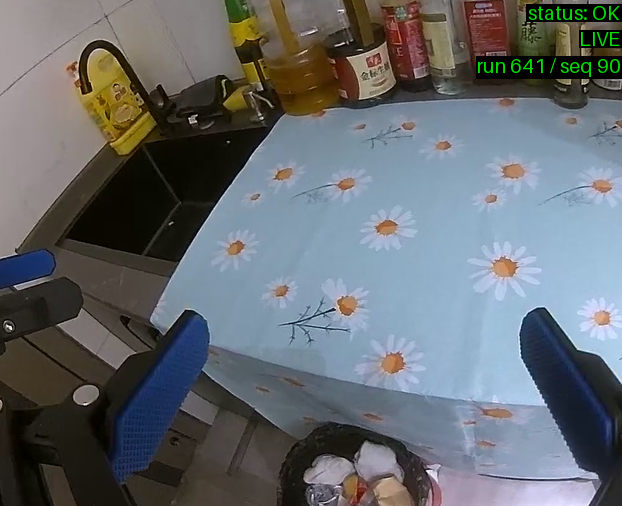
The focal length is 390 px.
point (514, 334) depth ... 27.9 centimetres
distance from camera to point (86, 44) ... 71.9 centimetres
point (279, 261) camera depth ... 42.9 centimetres
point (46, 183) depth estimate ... 71.7 centimetres
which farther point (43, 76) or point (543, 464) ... point (43, 76)
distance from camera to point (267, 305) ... 39.5 centimetres
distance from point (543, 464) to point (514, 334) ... 30.2 centimetres
